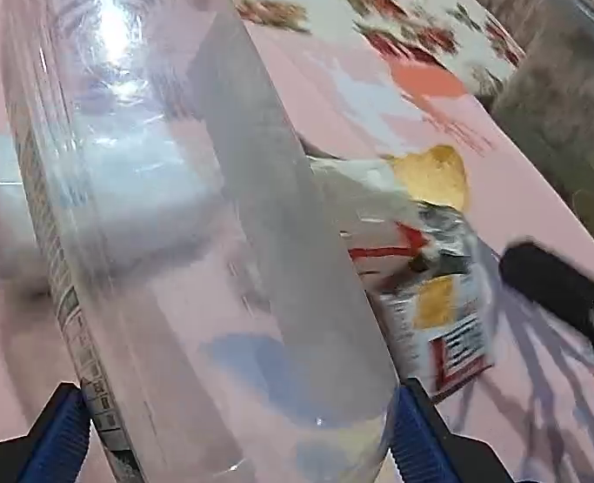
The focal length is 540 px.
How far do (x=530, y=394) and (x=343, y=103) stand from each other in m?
0.276

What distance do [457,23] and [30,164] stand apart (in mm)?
1252

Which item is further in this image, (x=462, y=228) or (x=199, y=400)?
(x=462, y=228)

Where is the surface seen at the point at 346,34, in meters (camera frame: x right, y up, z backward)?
(0.080, 0.314, -0.769)

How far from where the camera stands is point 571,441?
27.5 cm

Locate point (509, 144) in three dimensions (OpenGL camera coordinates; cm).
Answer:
(24.3, 11.0, -56.9)

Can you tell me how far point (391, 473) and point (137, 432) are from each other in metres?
0.153

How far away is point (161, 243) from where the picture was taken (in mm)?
91

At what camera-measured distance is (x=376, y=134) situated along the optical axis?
0.425 metres

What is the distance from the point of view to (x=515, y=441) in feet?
0.830

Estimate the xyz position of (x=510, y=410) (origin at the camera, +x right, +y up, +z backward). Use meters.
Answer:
(0.120, -0.091, -0.268)

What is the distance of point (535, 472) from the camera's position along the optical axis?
245 mm

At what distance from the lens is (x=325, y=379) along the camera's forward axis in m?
0.098

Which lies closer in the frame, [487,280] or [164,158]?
[164,158]

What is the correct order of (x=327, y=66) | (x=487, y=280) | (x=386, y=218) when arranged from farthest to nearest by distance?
(x=327, y=66), (x=487, y=280), (x=386, y=218)

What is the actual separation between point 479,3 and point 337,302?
156.0cm

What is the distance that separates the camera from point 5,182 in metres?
0.173

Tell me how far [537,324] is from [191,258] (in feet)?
1.029

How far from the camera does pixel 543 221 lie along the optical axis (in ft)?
1.524

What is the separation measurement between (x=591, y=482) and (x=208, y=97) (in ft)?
0.998

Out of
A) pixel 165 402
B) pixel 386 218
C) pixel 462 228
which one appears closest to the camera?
pixel 165 402

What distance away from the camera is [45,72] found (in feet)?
0.305
